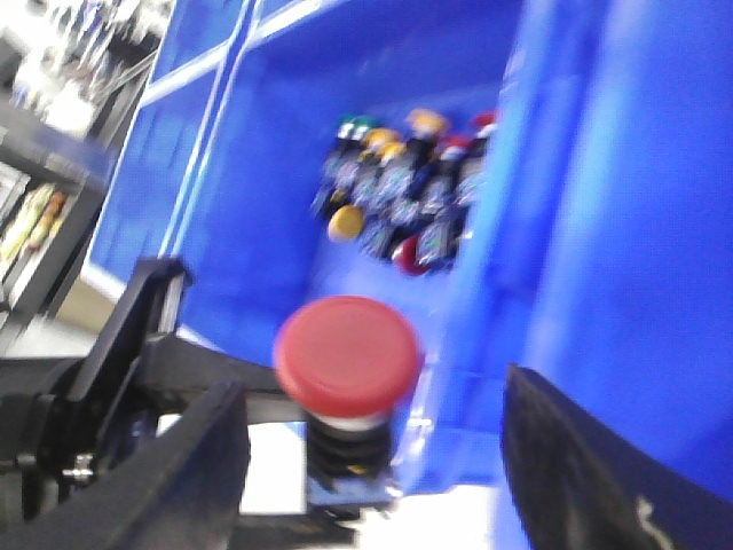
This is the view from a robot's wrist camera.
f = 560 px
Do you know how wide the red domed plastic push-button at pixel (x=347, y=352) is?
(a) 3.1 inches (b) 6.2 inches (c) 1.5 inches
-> (c) 1.5 inches
